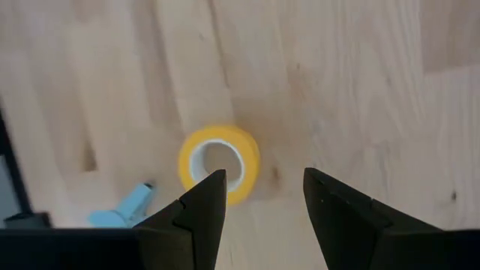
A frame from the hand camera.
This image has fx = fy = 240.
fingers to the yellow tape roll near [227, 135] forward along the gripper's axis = 71 mm
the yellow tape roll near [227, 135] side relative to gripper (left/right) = left
